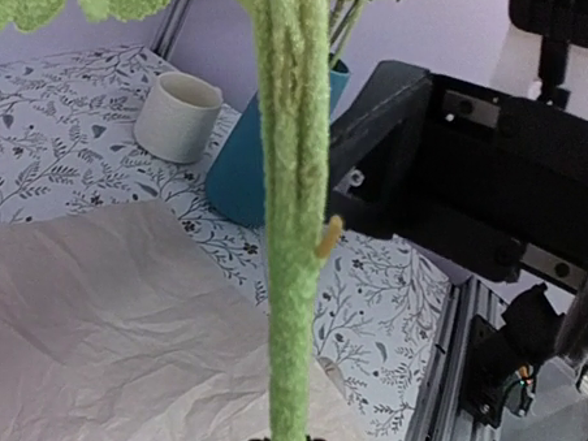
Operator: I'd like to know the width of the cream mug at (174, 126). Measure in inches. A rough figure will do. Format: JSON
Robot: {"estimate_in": 4}
